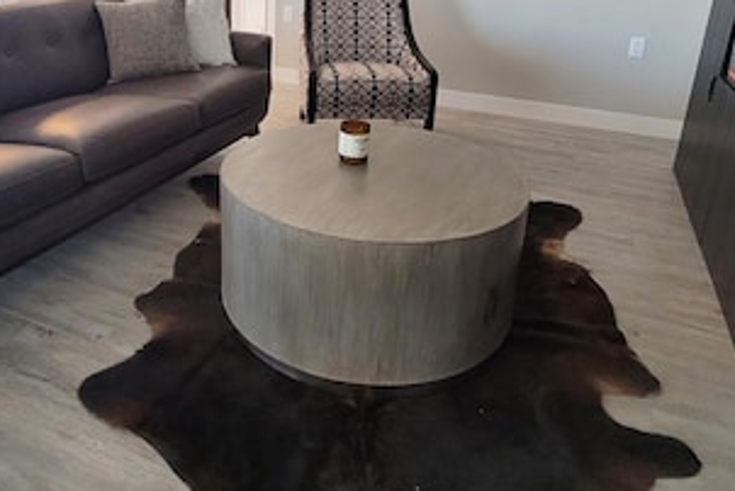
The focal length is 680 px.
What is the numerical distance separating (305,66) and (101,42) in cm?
122

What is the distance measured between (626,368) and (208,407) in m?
1.24

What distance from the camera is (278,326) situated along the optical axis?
1.93 metres

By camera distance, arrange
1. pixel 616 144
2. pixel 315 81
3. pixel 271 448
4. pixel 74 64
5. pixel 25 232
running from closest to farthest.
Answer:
pixel 271 448 < pixel 25 232 < pixel 74 64 < pixel 315 81 < pixel 616 144

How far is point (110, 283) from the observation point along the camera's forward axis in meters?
2.37

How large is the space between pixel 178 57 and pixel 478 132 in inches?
77.6

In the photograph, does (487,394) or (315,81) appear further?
(315,81)

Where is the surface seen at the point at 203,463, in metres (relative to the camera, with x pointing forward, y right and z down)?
(1.63, -0.40, 0.52)

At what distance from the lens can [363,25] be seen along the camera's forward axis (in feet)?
13.6

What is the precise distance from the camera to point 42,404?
5.79 feet

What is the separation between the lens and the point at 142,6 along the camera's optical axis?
3163mm

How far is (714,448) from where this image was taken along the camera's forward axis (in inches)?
74.2

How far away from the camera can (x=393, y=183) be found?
6.94ft

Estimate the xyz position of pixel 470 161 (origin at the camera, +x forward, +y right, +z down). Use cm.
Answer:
(234, 34, -29)

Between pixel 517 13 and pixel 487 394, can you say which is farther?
pixel 517 13

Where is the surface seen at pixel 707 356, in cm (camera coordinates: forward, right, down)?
(227, 104, 33)

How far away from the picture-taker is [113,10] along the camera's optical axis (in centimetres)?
308

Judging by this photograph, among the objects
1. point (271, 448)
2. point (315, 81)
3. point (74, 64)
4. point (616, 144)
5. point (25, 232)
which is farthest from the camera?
point (616, 144)

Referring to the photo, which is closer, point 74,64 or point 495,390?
point 495,390

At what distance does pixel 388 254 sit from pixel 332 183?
0.42 metres

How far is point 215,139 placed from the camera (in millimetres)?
3222

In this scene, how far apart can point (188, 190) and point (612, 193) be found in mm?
2102

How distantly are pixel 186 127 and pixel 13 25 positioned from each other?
2.70ft
